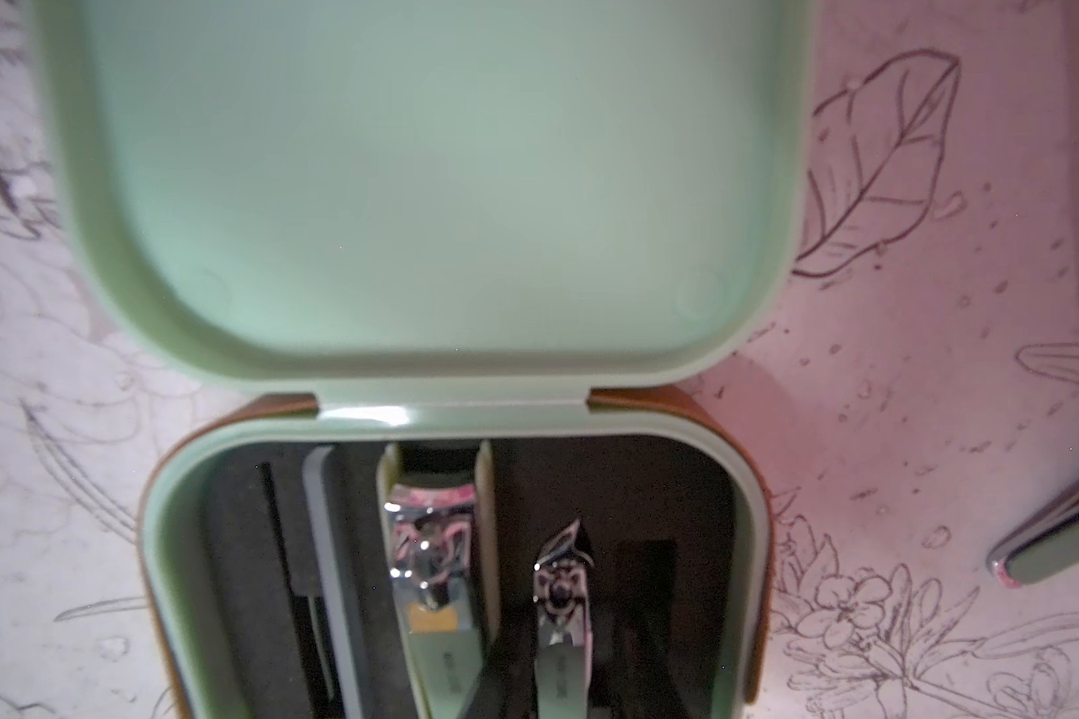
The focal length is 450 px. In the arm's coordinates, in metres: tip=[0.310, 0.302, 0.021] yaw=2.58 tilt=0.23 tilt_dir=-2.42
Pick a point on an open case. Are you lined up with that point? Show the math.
Open case: at (755, 571)
Going straight down, the gripper lands at: (574, 596)
Gap right in the picture ~ 0.032 m
Gap up in the picture ~ 0.020 m
Picture right, in the arm's axes = (cos(yaw), sin(yaw)) = (cos(2.58), sin(2.58)) = (-0.846, 0.533)
Picture up, in the arm's axes = (-sin(yaw), cos(yaw)) = (-0.533, -0.846)
Move = gap right * picture right + gap up * picture up = 0.032 * (-0.846, 0.533) + 0.020 * (-0.533, -0.846) = (-0.038, 0.000) m
Target = tip + move = (0.310, 0.302) + (-0.038, 0.000) = (0.272, 0.302) m
Length of the move = sqrt((-0.038)**2 + 0.000**2) = 0.038 m
Lined up (within 0.02 m)? 0.038 >= 0.02, so no
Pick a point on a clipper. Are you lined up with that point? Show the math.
Clipper: at (560, 592)
Going straight down, the gripper lands at: (574, 596)
Gap right in the picture ~ -0.003 m
Gap up in the picture ~ 0.014 m
Picture right, in the arm's axes = (cos(yaw), sin(yaw)) = (cos(2.58), sin(2.58)) = (-0.846, 0.533)
Picture up, in the arm's axes = (-sin(yaw), cos(yaw)) = (-0.533, -0.846)
Move = gap right * picture right + gap up * picture up = -0.003 * (-0.846, 0.533) + 0.014 * (-0.533, -0.846) = (-0.005, -0.013) m
Target = tip + move = (0.310, 0.302) + (-0.005, -0.013) = (0.305, 0.289) m
Length of the move = sqrt((-0.005)**2 + (-0.013)**2) = 0.014 m
Lined up (within 0.02 m)? 0.014 < 0.02, so yes
